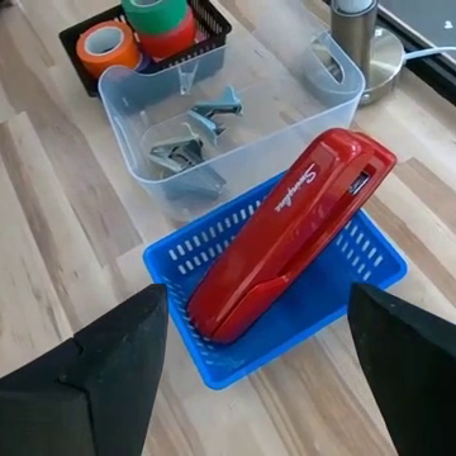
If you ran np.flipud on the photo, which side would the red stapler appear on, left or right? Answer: Right.
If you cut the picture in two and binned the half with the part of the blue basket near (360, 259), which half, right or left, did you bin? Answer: Right.
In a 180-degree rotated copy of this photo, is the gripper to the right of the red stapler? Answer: Yes.
